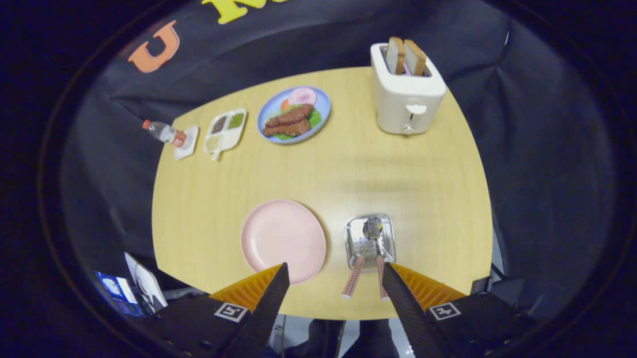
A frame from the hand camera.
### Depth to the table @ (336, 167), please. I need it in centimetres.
38 cm

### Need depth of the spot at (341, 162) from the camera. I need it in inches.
15 in

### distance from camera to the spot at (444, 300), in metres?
0.06 m

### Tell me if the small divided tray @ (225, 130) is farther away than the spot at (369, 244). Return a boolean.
true

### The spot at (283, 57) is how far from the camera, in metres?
0.49 m

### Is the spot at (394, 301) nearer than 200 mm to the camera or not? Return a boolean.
true

